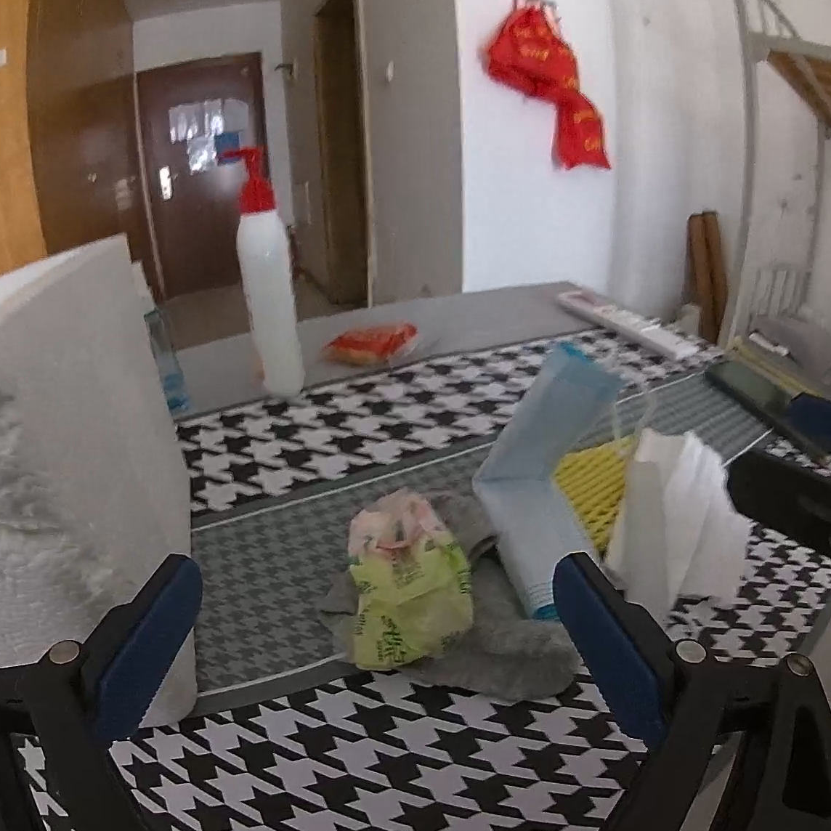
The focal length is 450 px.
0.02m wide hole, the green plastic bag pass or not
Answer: no
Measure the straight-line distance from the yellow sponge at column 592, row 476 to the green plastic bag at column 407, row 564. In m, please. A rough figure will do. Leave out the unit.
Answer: 0.14
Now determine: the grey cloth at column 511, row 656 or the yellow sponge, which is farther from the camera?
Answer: yellow sponge
